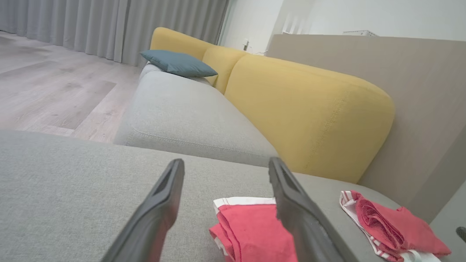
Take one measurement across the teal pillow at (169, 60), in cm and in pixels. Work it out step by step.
Actual size ≈ 65.6 cm
Edge pixels: (140, 53), (216, 73)
Size in the image = sqrt((216 - 140)^2 + (73 - 53)^2) = 79 px
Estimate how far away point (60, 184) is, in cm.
28.5
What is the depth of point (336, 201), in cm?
48.2
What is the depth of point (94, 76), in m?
2.19
